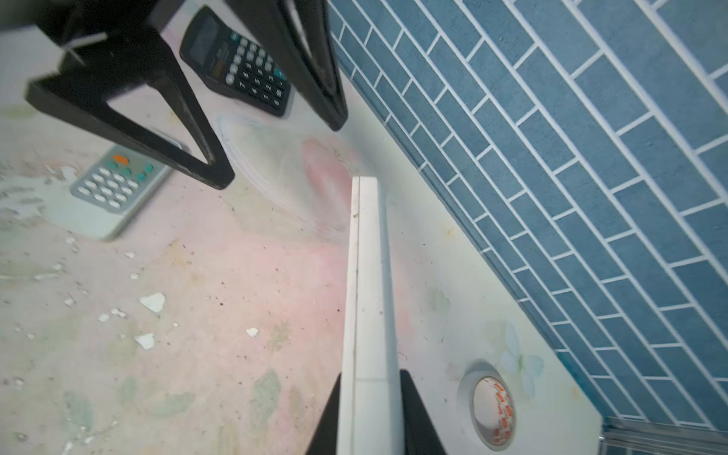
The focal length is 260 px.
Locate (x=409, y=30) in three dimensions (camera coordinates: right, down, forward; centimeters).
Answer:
(6.9, -34.3, 45.3)

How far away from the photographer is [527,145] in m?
0.411

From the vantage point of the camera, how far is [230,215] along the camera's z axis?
331mm

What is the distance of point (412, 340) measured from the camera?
0.382 meters

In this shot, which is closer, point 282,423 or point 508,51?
point 282,423

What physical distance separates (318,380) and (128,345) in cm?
19.1

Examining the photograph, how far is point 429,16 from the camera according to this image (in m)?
0.423

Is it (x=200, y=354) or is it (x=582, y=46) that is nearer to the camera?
(x=200, y=354)

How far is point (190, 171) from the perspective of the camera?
14.1 cm

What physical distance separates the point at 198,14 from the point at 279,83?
129 millimetres

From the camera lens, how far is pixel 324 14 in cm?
10.1

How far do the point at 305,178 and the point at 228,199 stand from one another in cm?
11.4

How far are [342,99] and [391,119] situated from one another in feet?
1.603

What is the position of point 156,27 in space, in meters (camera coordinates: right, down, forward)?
(-0.115, -0.107, 0.139)

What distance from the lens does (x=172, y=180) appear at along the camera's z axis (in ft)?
1.034

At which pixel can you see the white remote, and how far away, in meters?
(114, 189), 0.274 meters

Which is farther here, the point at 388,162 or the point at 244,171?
the point at 388,162

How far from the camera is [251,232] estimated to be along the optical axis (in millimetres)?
334
